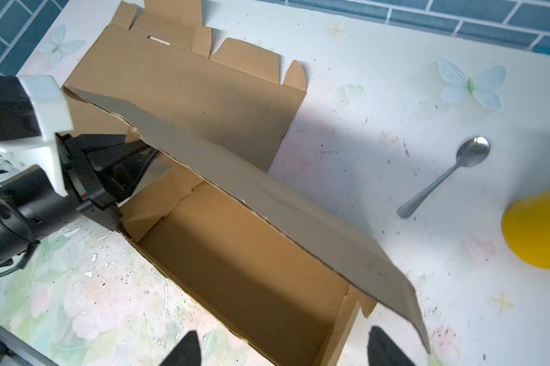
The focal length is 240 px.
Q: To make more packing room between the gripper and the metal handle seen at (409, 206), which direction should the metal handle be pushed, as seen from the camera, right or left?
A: Right
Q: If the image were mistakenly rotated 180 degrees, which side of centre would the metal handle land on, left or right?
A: Left
